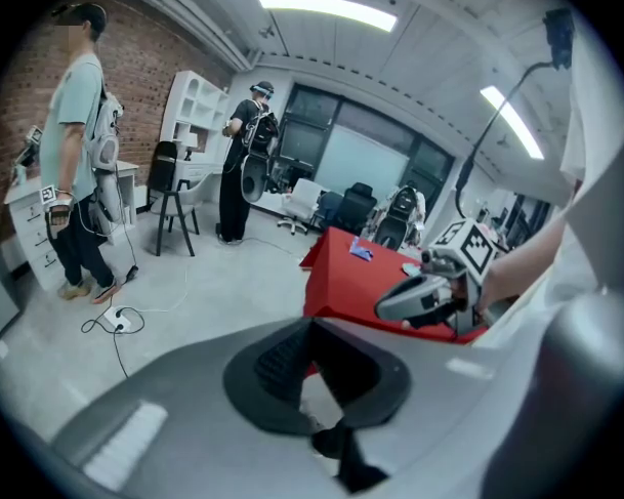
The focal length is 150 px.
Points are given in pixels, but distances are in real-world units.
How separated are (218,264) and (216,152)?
7.346ft

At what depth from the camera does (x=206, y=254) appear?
1.382 metres

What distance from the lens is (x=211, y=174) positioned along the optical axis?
1.140 m

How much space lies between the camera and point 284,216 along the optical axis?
2.944 m

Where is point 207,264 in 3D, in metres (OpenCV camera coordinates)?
(-0.976, 0.153, 1.284)

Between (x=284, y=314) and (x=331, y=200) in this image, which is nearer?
(x=284, y=314)

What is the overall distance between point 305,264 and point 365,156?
2.744 metres

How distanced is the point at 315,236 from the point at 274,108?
7.989ft

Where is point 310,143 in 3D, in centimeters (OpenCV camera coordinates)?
(-1.2, -205.3, 264.1)

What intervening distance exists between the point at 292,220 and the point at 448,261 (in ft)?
8.591

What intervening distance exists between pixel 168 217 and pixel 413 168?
4.332m

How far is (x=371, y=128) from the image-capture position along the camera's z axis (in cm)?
241.7

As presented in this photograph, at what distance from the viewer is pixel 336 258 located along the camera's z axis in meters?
0.554

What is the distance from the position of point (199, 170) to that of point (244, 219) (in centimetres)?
101.9

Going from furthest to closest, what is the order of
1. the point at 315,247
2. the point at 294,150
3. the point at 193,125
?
the point at 294,150, the point at 193,125, the point at 315,247

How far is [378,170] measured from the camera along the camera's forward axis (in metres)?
2.735

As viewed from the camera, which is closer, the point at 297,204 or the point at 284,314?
the point at 284,314

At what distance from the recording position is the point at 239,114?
1.003 m

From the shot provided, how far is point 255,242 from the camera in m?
1.912

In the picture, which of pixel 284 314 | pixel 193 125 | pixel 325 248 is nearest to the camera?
pixel 325 248

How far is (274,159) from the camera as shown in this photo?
2.781 m

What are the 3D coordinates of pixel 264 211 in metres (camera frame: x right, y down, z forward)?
(-0.927, -0.745, 2.912)

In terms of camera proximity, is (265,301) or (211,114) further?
(211,114)
